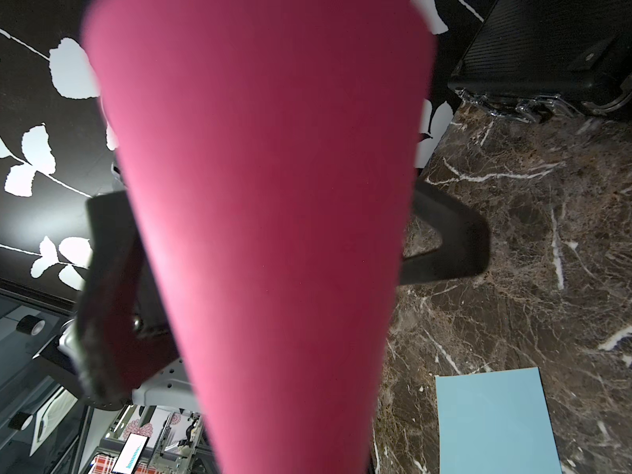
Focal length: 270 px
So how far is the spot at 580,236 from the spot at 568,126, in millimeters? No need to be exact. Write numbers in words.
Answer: One hundred thirty-two millimetres.
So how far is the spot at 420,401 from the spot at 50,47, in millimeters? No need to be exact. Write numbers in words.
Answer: Eight hundred thirty-eight millimetres.
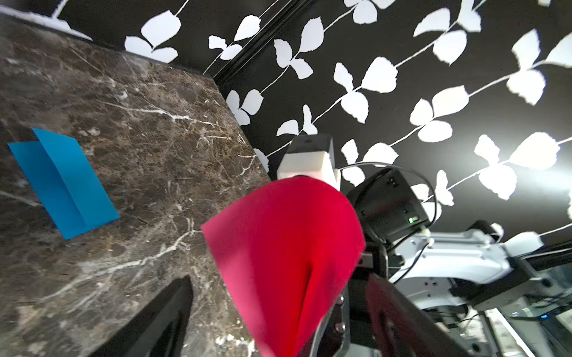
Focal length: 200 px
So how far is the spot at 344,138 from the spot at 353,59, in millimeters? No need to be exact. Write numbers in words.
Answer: Two hundred thirty-eight millimetres.
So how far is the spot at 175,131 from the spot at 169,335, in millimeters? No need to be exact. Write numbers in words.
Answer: Four hundred thirty-six millimetres.
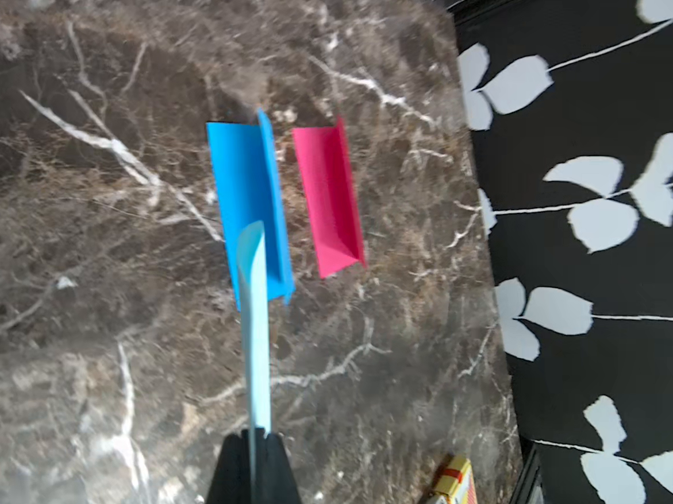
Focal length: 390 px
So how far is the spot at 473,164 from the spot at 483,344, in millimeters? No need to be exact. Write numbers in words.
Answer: Two hundred sixty-six millimetres.
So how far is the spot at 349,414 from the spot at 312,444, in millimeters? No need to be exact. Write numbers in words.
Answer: Fifty-two millimetres.
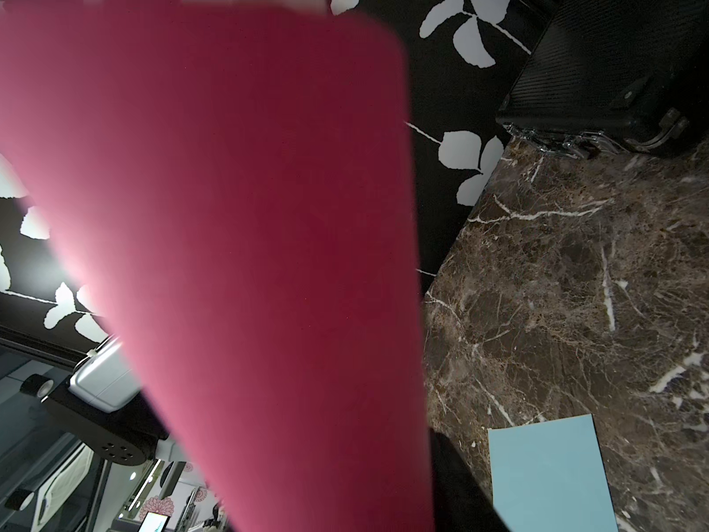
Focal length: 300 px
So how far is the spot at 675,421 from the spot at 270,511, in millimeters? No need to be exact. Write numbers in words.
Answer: Two hundred seventy-five millimetres.
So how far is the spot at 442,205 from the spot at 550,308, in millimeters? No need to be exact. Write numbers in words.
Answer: Three hundred fifty-seven millimetres.
